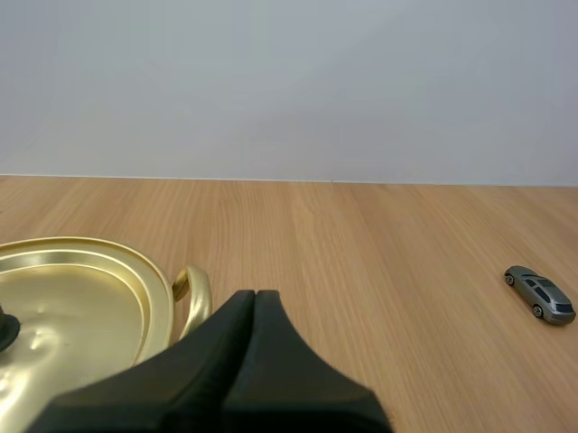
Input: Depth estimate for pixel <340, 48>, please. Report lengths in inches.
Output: About 16 in
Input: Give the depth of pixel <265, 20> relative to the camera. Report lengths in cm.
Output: About 37 cm
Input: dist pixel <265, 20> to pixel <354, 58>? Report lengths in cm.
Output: About 11 cm
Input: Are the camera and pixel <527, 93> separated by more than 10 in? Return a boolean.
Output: True
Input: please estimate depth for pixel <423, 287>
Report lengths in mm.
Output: About 329 mm
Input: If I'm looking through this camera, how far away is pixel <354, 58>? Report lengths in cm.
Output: About 41 cm
